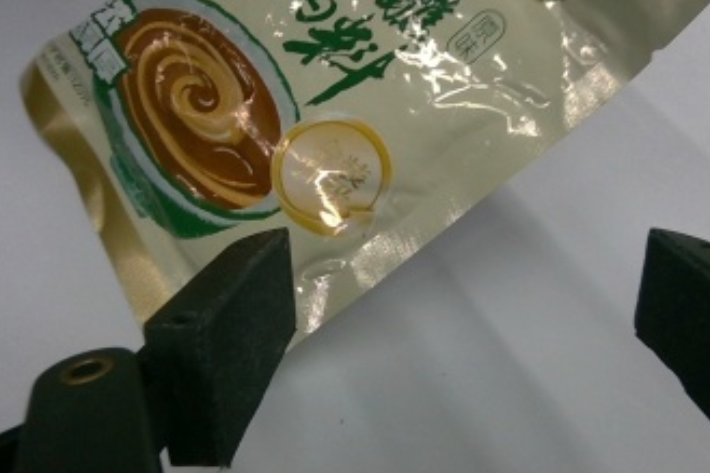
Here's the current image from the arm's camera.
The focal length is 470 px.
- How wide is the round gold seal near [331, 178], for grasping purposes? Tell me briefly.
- In reality, the round gold seal near [331, 178] is 3.1 cm wide.
